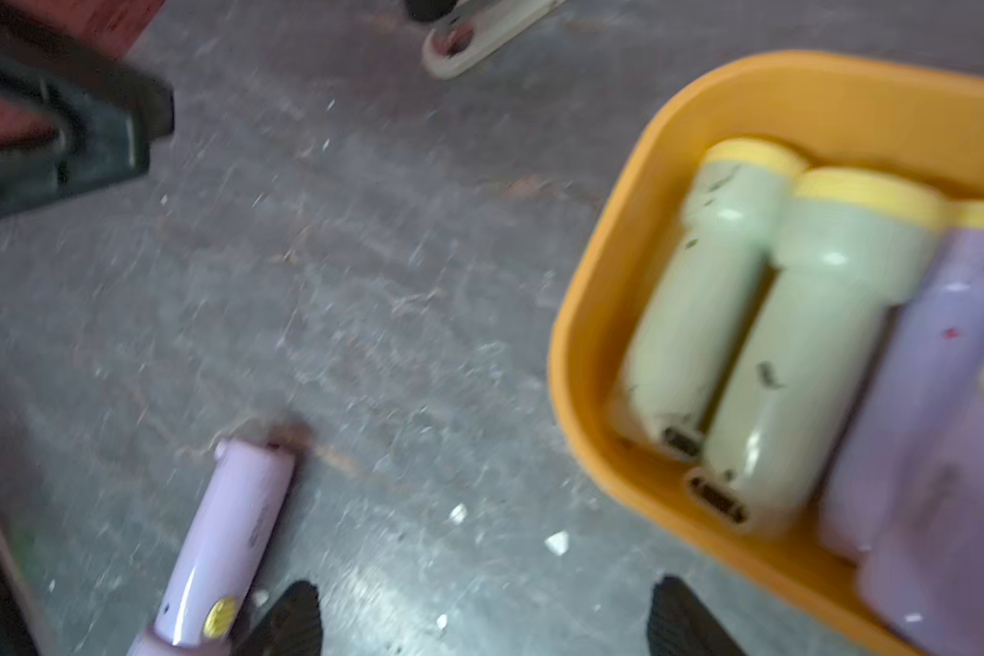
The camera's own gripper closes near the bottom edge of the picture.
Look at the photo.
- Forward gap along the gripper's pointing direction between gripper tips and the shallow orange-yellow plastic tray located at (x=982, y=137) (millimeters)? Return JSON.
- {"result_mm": 125}
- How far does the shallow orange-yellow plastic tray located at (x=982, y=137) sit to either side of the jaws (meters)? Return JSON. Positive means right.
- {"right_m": 0.169}
